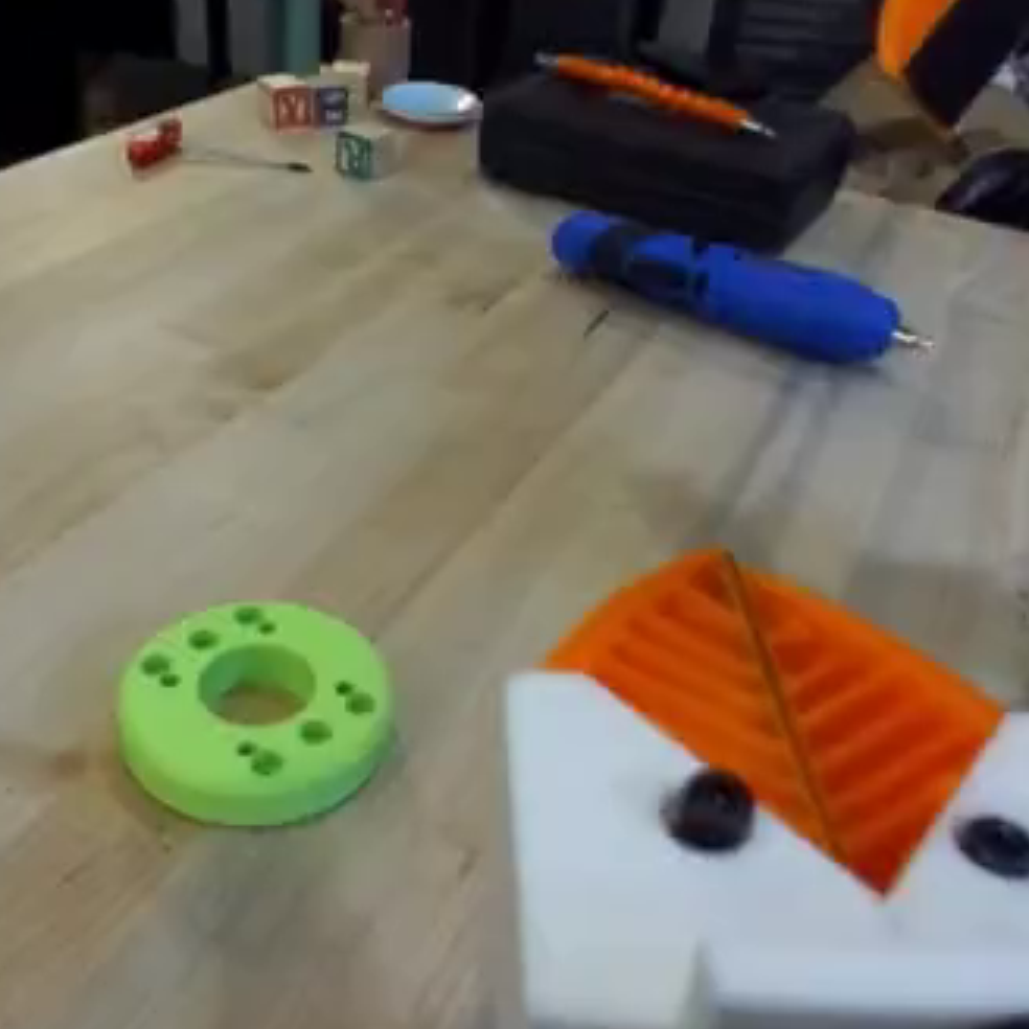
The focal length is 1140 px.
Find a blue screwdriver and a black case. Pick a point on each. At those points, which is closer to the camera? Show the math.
Blue screwdriver: at (726, 287), depth ≈ 64.9 cm
Black case: at (663, 149), depth ≈ 75.3 cm
Compare the depths: 64.9 < 75.3
Answer: blue screwdriver
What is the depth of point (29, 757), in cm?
36.8
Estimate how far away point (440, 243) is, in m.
0.737
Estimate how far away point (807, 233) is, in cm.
81.6
